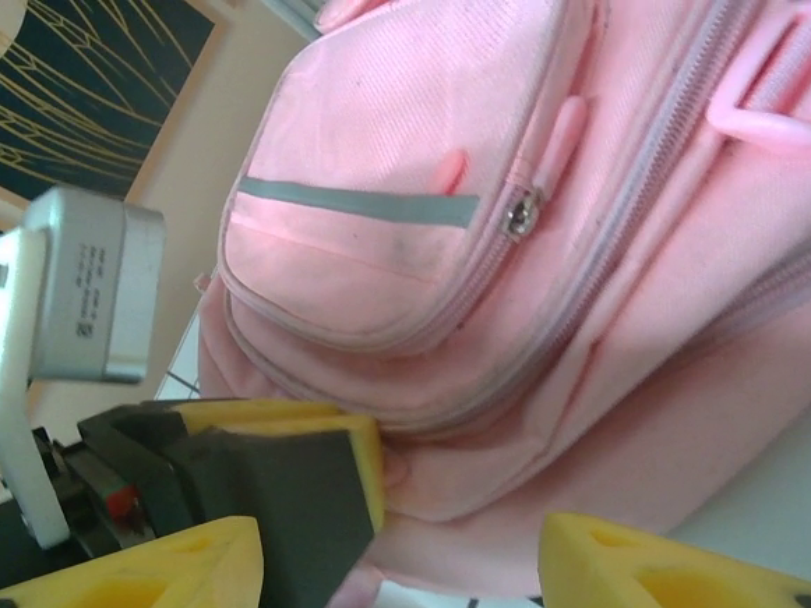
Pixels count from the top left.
1. what's the in-plane offset to the backpack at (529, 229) from the tool tip's line
Report lengths in inches.
right 1.5in / up 1.2in
2. From the tips of the fingers, how far is it to the round pink plastic buckle at (774, 131) (inches)?
approx. 4.8in
3. how far sideways is the grey reflective strip from the tool tip
Report lengths in inches.
right 0.4in
4. Distance from the jaw tips to the backpack along the approach axis (inches)?
approx. 3.4in
5. In the direction the gripper is pointing, how far off is the grey reflective strip (inches)?
approx. 4.3in
